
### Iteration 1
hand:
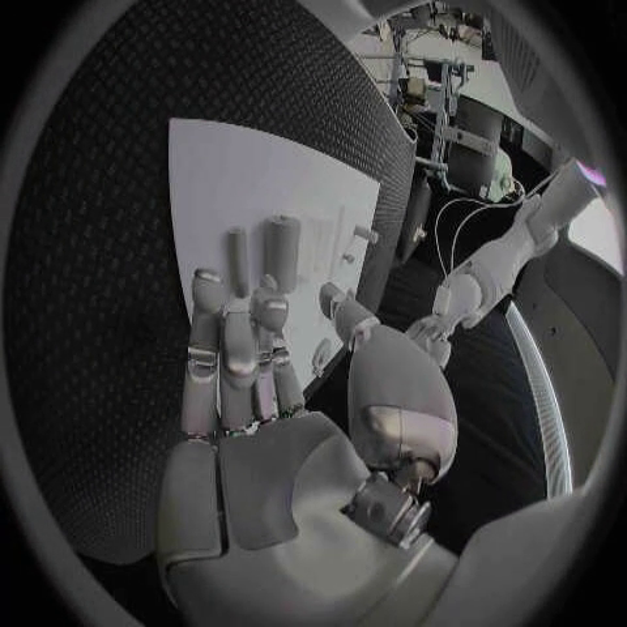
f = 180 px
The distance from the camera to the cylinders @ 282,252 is 167 mm.
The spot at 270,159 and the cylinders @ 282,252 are 74 mm apart.
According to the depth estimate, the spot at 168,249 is 105 mm from the camera.

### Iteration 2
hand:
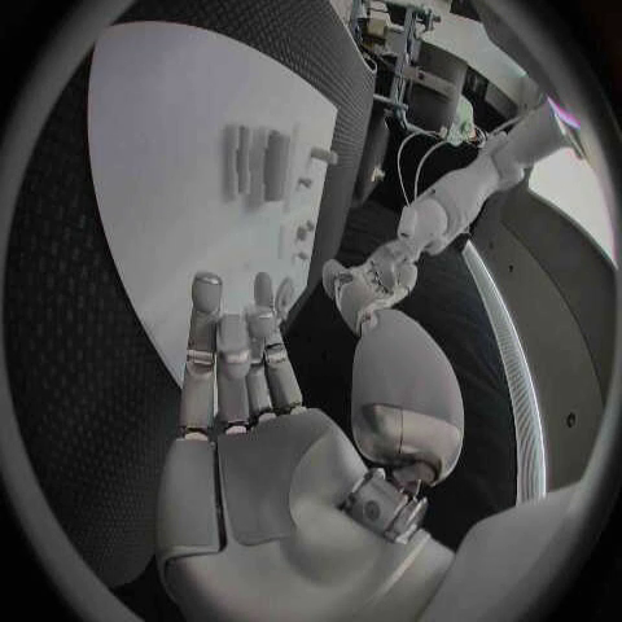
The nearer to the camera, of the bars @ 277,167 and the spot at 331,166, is the bars @ 277,167.
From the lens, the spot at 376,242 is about 1601 mm away.
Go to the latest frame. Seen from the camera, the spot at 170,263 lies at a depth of 120 mm.
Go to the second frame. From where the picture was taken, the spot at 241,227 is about 186 mm away.
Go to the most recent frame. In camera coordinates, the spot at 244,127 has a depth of 127 mm.
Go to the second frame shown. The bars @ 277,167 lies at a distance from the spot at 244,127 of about 48 mm.
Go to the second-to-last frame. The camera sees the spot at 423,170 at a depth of 1058 mm.
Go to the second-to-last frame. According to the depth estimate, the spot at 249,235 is 155 mm from the camera.
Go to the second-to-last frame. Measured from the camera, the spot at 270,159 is 139 mm away.
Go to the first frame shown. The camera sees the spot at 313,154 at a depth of 172 mm.
